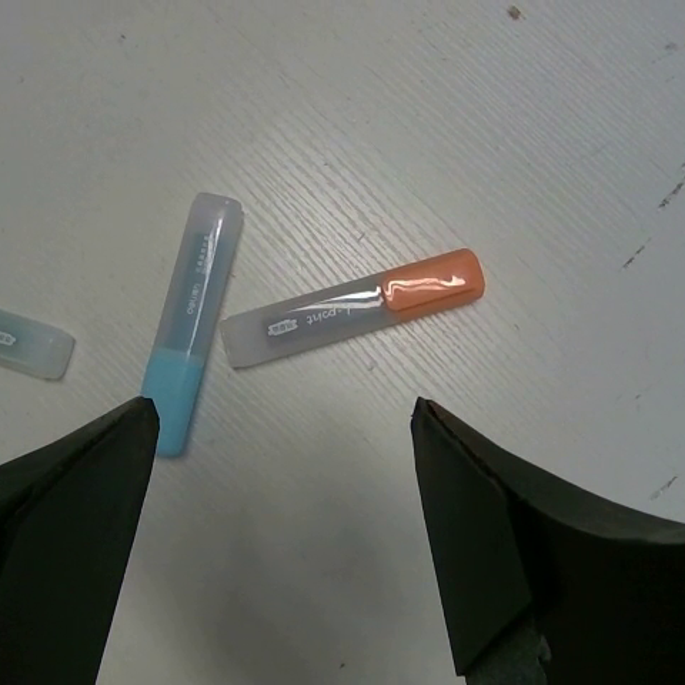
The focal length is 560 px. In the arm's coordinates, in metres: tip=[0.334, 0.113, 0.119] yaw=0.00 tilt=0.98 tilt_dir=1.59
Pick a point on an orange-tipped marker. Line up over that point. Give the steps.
Orange-tipped marker: pixel (438, 284)
Going straight down, the gripper lands at: (301, 408)
Offset right in the image: about 0.060 m
Offset up in the image: about 0.053 m
Image right, in the arm's axes = (cos(yaw), sin(yaw)) = (cos(0.00), sin(0.00)) = (1.000, 0.000)
Image up, in the arm's axes = (-sin(yaw), cos(yaw)) = (0.000, 1.000)
Move = offset right * image right + offset up * image up = 0.060 * (1.000, 0.000) + 0.053 * (0.000, 1.000) = (0.060, 0.053) m
New position = tip + move = (0.334, 0.113) + (0.060, 0.053) = (0.394, 0.166) m
Length of the move = sqrt(0.060^2 + 0.053^2) = 0.080 m
Lined up before the move (within 0.02 m)? 0.080 >= 0.02, so no
